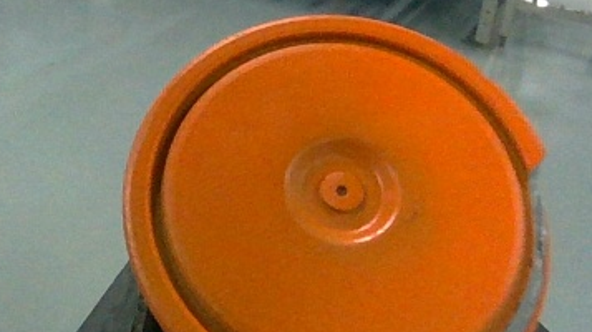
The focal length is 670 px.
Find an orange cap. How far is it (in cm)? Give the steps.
Position in the image: (329, 216)
Edge pixels: (145, 124), (517, 311)
Size in pixels = √((517 − 145)² + (311 − 124)²) = 416 px
Physical size ≈ 4.1 cm
Depth = focal length × physical size ÷ size in pixels = 670 × 4.1 ÷ 416 = 6.6 cm
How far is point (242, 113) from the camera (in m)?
0.069
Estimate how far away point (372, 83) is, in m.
0.069
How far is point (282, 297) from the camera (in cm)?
6.4
